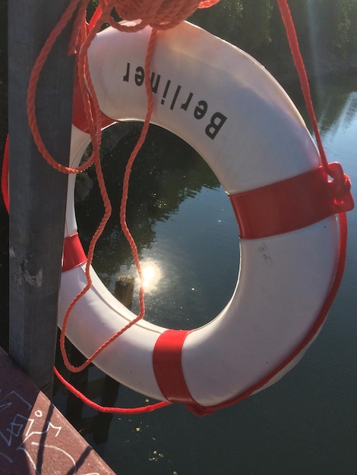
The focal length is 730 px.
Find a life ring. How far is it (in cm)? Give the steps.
Pixel: (260, 205)
Endpoints: (205, 32), (220, 402)
Span in pixels = √((220 − 205)² + (402 − 32)²) = 370 px
Physical span ≈ 72.0 cm
Distance = focal length × physical span ÷ span in pixels = 730 × 72.0 ÷ 370 = 142.1 cm
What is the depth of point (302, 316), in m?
1.384
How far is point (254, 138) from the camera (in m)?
1.362
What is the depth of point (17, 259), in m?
1.280
